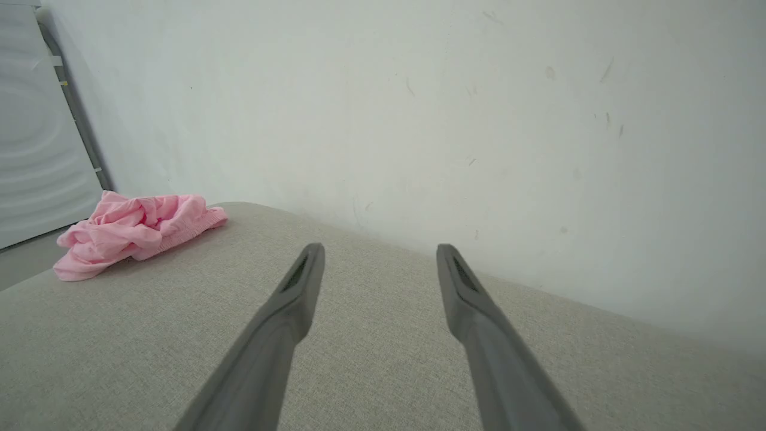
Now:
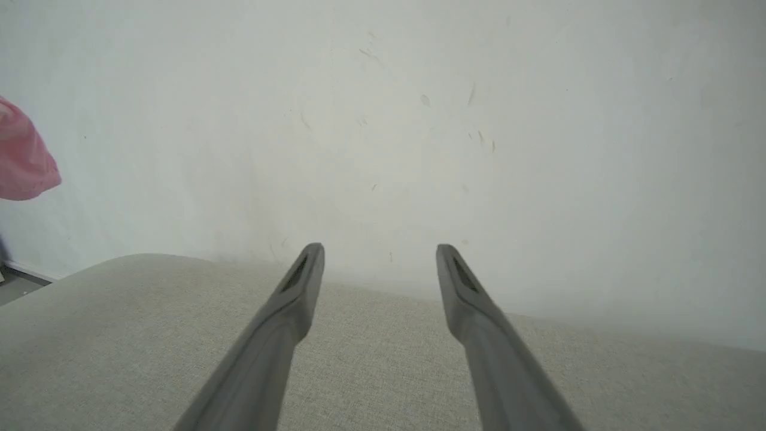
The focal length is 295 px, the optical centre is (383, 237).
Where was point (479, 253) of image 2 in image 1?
[574, 243]
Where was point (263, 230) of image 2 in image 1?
[348, 192]
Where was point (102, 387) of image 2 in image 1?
[229, 318]
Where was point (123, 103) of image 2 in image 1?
[229, 55]
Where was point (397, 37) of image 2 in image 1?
[529, 0]
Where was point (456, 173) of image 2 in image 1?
[568, 156]
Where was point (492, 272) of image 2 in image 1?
[585, 265]
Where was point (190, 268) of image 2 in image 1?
[284, 220]
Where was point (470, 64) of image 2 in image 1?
[610, 36]
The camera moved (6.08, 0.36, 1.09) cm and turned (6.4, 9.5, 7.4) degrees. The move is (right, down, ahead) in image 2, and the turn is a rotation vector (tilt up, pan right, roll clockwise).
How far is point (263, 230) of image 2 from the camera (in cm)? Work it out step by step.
In image 1: (348, 192)
Lens distortion: small
Without the rotation = (348, 192) rotated by (-6.4, -9.5, -7.4) degrees = (294, 232)
Parallax in x = 294 − 263 = 31 px
Pixels from centre = 294 − 383 = -89 px
Depth = (focal length × move right − pixels from centre × move ahead) / parallax = (295 × 6.08 − (-89) × 1.09) / 31 = (1793.6 − (-97.01)) / 31 = 1890.61 / 31 = 61.0 cm
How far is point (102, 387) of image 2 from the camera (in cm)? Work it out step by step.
In image 1: (229, 318)
Lens distortion: too large to triangulate
Depth ≈ 25.1 cm
